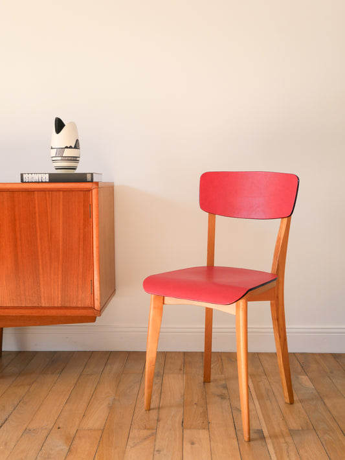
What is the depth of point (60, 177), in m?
1.795
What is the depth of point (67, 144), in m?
1.871
